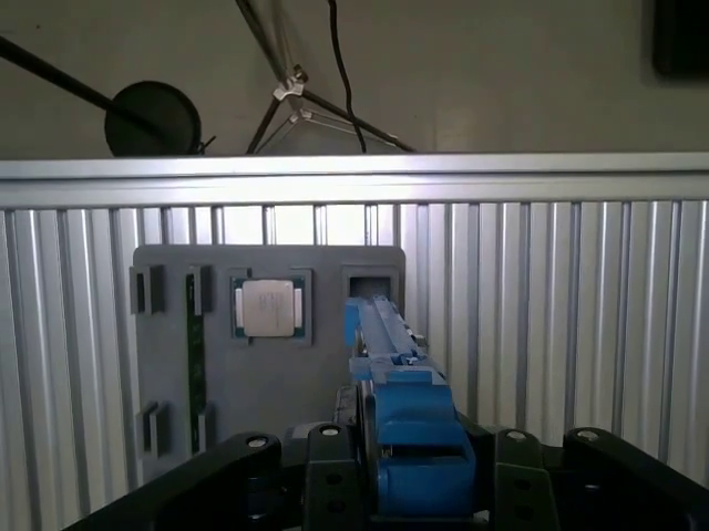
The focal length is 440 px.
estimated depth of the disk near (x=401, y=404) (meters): 0.11
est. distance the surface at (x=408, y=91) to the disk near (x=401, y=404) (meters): 1.16
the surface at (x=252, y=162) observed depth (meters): 0.33
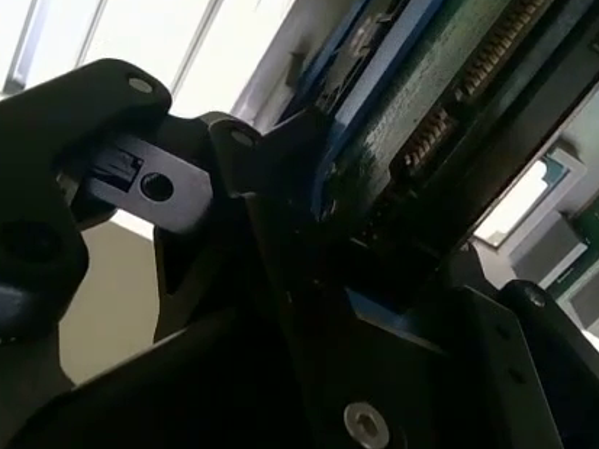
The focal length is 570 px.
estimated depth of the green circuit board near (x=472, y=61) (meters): 0.09
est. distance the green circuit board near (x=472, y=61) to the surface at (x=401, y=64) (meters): 0.03
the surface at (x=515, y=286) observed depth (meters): 0.11
